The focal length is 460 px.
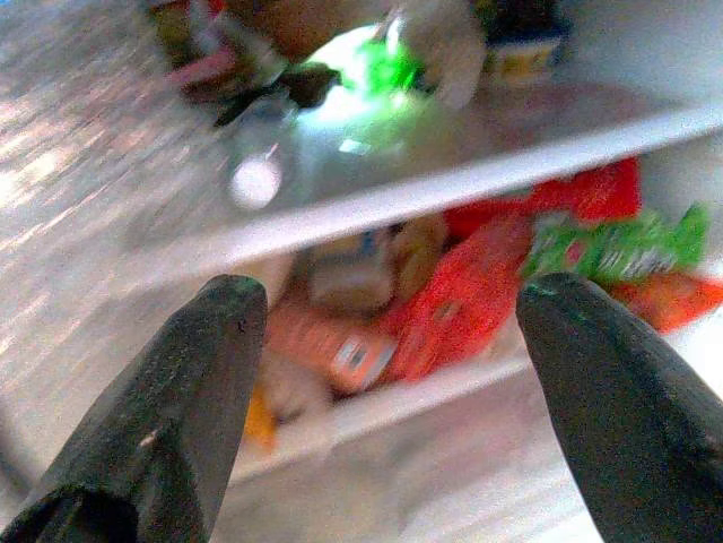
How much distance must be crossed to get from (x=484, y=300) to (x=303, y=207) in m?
0.227

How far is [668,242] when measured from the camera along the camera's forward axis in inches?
16.94

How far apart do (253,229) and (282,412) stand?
0.221 m

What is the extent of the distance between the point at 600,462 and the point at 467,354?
1.270ft

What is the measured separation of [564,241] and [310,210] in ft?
0.916

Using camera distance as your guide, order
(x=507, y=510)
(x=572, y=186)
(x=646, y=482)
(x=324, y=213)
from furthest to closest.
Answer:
(x=507, y=510) > (x=572, y=186) > (x=324, y=213) > (x=646, y=482)

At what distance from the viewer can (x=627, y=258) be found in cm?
45.0

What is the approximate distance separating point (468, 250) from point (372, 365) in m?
0.143

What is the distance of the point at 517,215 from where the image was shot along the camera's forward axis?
442mm

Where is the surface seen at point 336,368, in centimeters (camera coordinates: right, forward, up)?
(-2.7, 43.4, -9.3)

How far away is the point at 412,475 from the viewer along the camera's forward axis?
0.553 meters

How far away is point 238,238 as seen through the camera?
0.257m

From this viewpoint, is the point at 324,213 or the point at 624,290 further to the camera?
the point at 624,290

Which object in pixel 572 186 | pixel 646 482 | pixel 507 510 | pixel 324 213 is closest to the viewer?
pixel 646 482

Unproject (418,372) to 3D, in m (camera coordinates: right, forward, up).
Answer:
(0.053, 0.455, -0.102)

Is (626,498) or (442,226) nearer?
(626,498)

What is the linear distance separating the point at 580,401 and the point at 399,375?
1.248 feet

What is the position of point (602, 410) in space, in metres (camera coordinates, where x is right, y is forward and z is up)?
(0.038, 0.072, -0.022)

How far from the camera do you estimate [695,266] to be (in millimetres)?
428

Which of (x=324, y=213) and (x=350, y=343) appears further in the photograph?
(x=350, y=343)

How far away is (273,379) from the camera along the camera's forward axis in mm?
424

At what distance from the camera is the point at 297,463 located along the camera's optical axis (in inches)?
18.24

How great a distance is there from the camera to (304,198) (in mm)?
297
